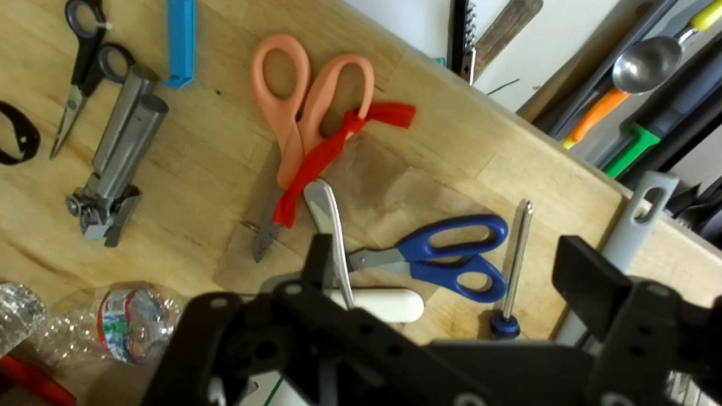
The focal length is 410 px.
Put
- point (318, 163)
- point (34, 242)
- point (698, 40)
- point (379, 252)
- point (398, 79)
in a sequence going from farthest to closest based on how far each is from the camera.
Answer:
point (34, 242) > point (698, 40) > point (379, 252) > point (318, 163) > point (398, 79)

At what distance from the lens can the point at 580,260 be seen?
0.459 ft

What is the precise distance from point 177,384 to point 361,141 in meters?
0.226

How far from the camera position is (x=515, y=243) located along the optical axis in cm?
30.0

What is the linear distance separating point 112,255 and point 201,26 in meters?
0.253

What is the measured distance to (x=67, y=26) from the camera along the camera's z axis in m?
0.304

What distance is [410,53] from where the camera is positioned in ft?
0.845

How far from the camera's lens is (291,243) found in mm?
346

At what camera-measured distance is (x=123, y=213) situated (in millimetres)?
357

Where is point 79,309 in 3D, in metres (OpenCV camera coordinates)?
(-0.299, 0.111, 0.436)

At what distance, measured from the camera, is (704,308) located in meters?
0.116

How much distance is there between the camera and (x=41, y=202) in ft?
1.305

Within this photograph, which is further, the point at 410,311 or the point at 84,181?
the point at 84,181

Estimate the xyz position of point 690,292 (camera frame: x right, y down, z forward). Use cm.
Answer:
(22.4, 6.1, 28.4)

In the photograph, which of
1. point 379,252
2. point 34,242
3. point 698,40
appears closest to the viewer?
point 379,252

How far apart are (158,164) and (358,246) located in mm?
179

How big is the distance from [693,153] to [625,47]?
0.133m

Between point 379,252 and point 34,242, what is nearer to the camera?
point 379,252

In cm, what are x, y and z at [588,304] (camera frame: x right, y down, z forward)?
(7.3, 3.3, 13.6)

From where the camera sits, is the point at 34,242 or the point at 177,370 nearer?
the point at 177,370

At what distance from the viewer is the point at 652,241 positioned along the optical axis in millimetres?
274

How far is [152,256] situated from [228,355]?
0.343 metres

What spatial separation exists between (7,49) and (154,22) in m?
0.141
